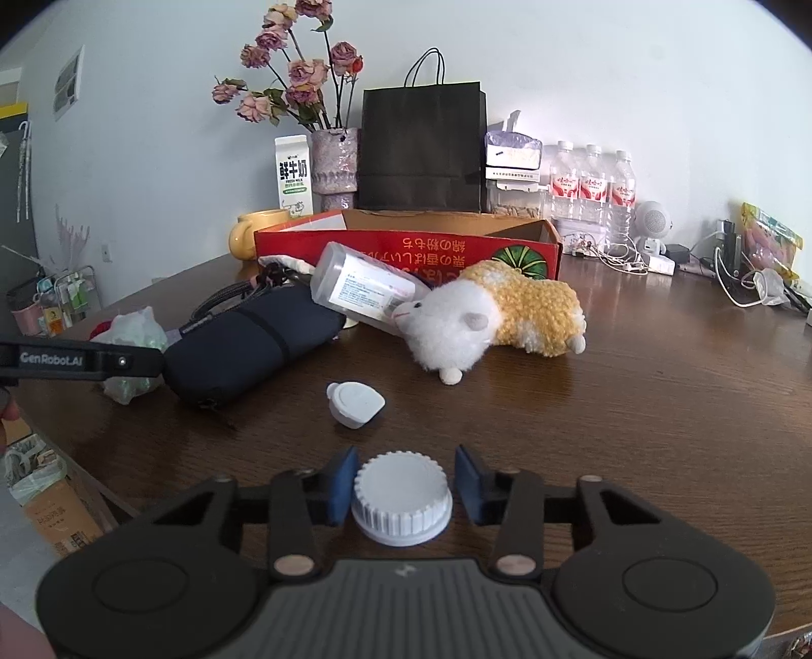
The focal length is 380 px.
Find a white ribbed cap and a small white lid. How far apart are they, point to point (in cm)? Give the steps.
White ribbed cap: at (401, 500), depth ≈ 12.6 cm
Small white lid: at (356, 403), depth ≈ 20.0 cm
Difference across the image ≈ 3.7 cm
Depth difference = 20.0 − 12.6 = 7.4 cm
Total distance = √(difference across the image² + depth difference²) = √(3.7² + 7.4²) = 8.3 cm
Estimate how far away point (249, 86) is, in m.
0.77
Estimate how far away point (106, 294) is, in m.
1.39
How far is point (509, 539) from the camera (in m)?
0.06
